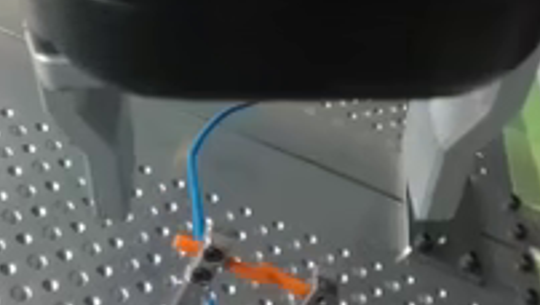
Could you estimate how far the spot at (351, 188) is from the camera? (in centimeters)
Its depth is about 50.3 cm.
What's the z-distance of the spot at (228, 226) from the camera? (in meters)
Maybe 0.431 m.
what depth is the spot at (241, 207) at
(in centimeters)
Looks like 44.8 cm.
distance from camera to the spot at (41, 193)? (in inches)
That's 15.5 in.
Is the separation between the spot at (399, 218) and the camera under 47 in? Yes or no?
yes
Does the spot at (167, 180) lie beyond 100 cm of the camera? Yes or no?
no
